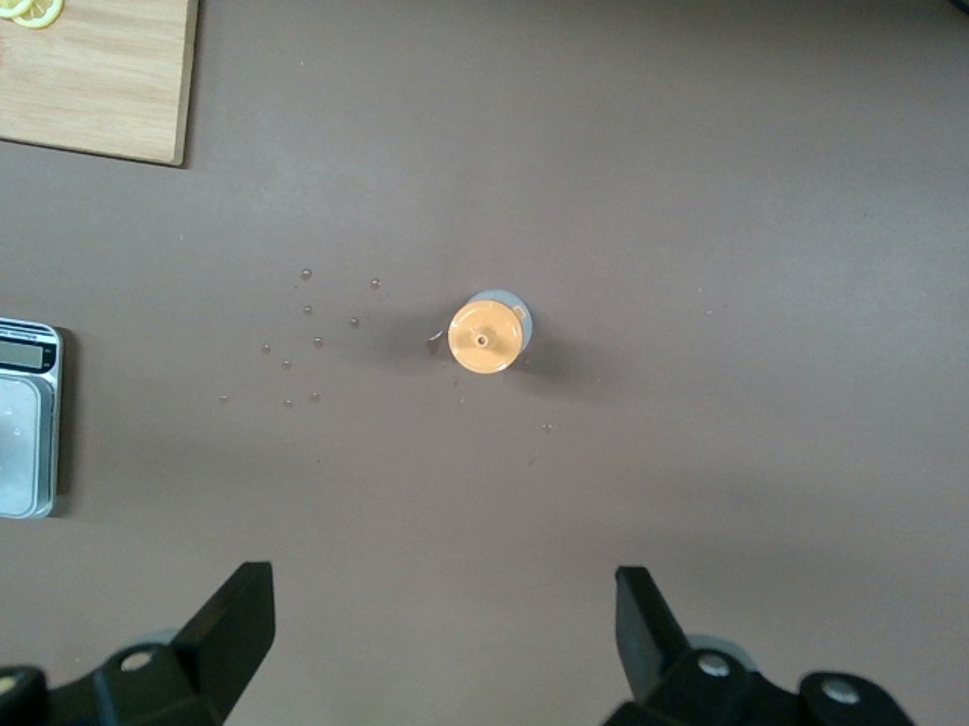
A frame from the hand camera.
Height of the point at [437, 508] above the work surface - 0.0 centimeters
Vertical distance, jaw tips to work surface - 42.2 centimeters
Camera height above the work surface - 57.7 centimeters
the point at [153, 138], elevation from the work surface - 1.7 centimeters
